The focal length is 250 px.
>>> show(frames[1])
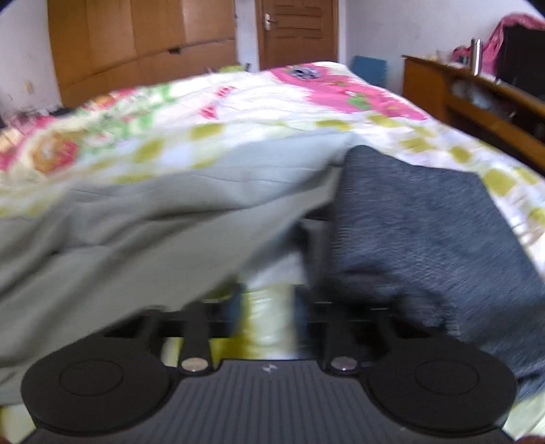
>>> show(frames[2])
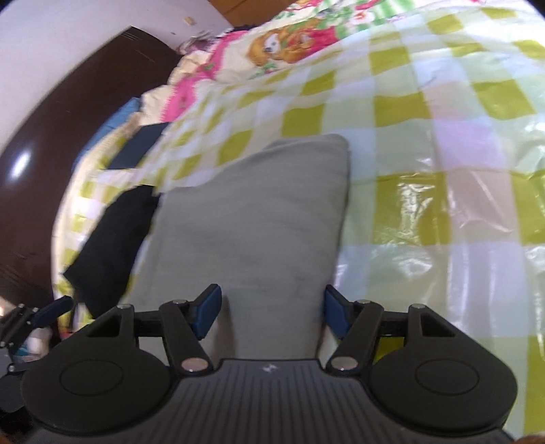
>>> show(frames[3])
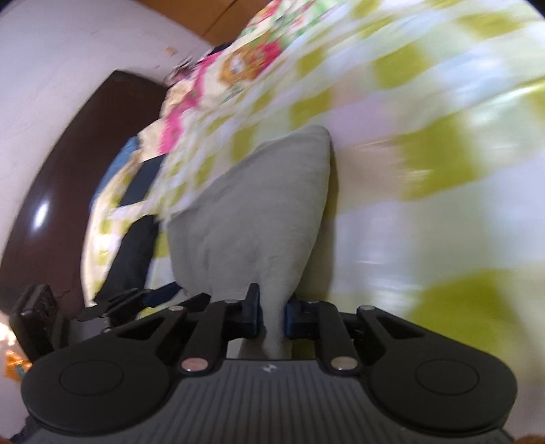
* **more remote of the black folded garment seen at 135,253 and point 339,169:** black folded garment seen at 135,253
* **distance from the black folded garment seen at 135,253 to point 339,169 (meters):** 0.432
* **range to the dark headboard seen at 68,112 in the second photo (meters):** 0.776
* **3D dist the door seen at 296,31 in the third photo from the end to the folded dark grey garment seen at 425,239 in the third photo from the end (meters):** 2.868
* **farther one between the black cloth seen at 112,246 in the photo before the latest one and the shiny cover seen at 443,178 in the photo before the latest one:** black cloth
